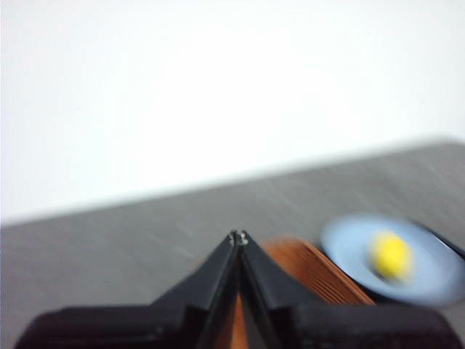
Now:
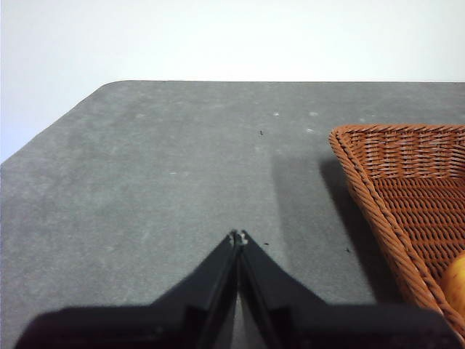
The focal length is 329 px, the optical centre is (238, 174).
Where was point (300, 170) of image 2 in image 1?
hidden
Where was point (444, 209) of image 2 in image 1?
hidden
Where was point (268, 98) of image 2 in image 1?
[142, 218]
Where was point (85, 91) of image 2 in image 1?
out of view
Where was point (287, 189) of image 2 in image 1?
hidden
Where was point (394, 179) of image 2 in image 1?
hidden
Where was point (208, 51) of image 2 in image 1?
[76, 183]
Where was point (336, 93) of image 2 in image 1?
[199, 199]
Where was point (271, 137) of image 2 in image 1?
[149, 268]
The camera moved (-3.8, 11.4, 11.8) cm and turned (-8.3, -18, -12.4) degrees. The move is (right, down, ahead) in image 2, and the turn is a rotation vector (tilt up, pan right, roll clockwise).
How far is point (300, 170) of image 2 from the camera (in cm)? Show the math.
Match in image 1: hidden, so can't triangulate
Depth: about 40.7 cm
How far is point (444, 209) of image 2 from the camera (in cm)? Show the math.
Match in image 1: hidden, so can't triangulate
Depth: about 33.2 cm
